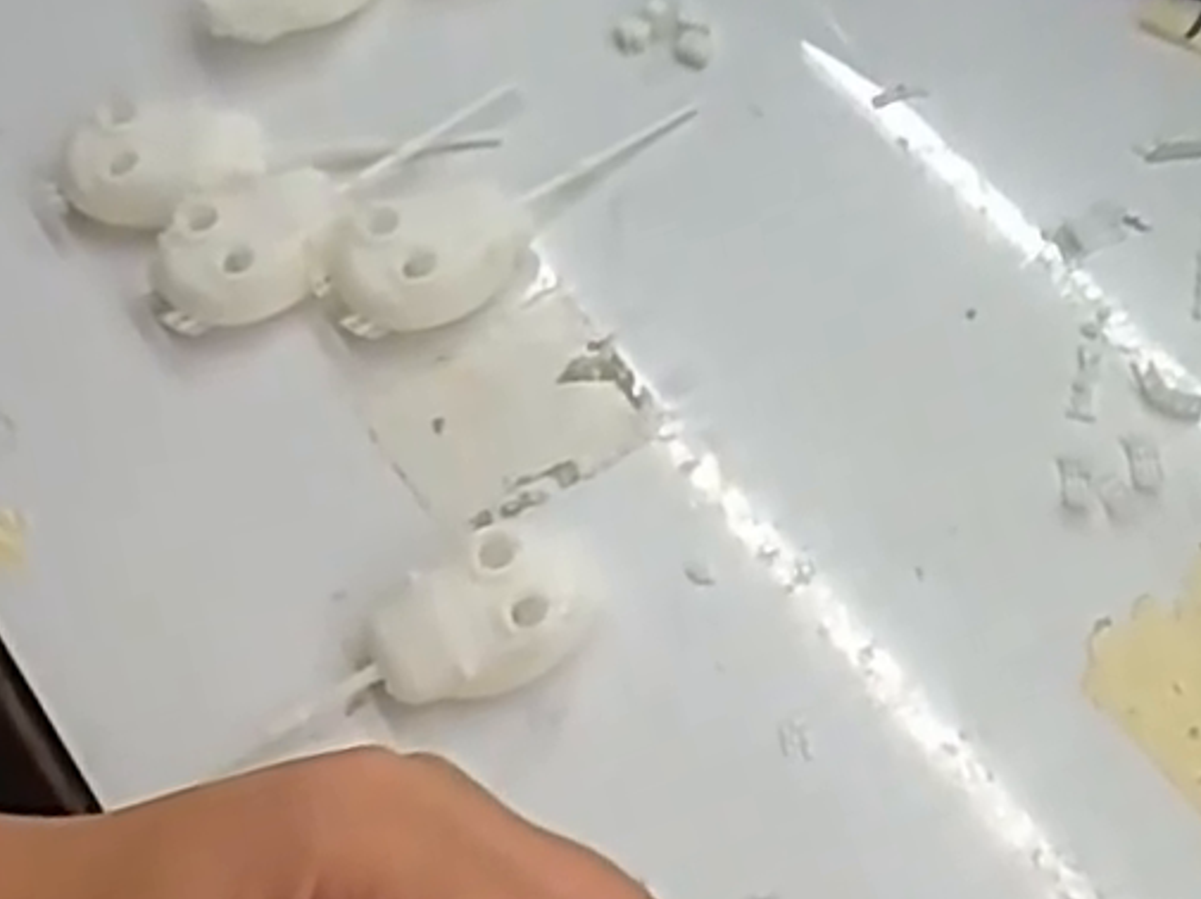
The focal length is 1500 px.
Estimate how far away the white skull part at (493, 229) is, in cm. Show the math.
Edges: (335, 225), (695, 115)
Actual span ≈ 8.5 cm
Span in the image = sqrt((695 - 335)^2 + (225 - 115)^2) = 376 px
Distance from the camera = focal length * actual span / span in the image = 1500 * 8.5 / 376 = 33.9 cm
